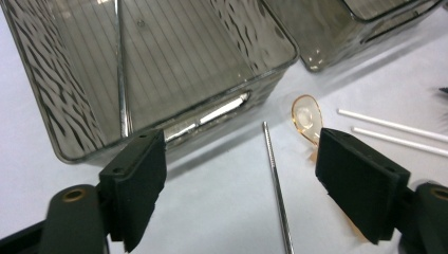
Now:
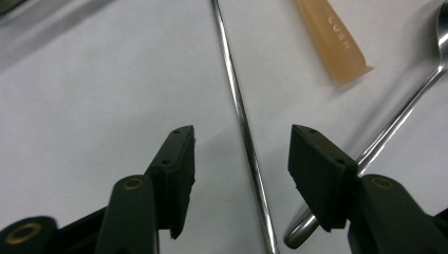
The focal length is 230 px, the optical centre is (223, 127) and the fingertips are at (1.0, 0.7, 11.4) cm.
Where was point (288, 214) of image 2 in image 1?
out of view
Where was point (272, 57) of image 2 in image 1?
[311, 211]
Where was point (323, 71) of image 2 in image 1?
[348, 225]
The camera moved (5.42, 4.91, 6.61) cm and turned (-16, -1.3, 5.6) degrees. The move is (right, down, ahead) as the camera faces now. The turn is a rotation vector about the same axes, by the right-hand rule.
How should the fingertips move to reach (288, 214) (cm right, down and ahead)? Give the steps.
Match in image 1: out of view, so can't triangulate
Depth by eye ≈ 13.8 cm
Right of the camera = (x - centre x) × depth / focal length = (288 - 223) × 13.8 / 230 = 3.9 cm
Down from the camera = (y - centre y) × depth / focal length = (214 - 127) × 13.8 / 230 = 5.2 cm
Offset = (right, down, depth) - fingertips = (3.9, 5.2, 13.8) - (1.0, 0.7, 11.4) = (2.9, 4.5, 2.4) cm
If I closed now, would that point be between the fingertips? no
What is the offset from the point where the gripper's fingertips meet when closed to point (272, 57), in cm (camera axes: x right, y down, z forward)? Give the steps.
Match in image 1: (311, 211)
Lens distortion: small
With the camera's turn undone = (311, 211) rotated by (16, 1.3, -5.6) degrees = (317, 135)
Shift in y = 135 - 57 = 78 px
Pixels from centre = 135 - 127 = 8 px
Depth = (focal length × move down - pixels from centre × move ahead) / shift = (230 × 4.91 - 8 × 6.61) / 78 = (1129.3 - 52.88) / 78 = 1076.42 / 78 = 13.8 cm
Right of the camera = (x - centre x) × depth / focal length = (272 - 223) × 13.8 / 230 = 2.9 cm
Down from the camera = (y - centre y) × depth / focal length = (57 - 127) × 13.8 / 230 = -4.2 cm
Offset = (right, down, depth) - fingertips = (2.9, -4.2, 13.8) - (1.0, 0.7, 11.4) = (1.9, -4.9, 2.4) cm
If I closed now, would that point be between the fingertips? no
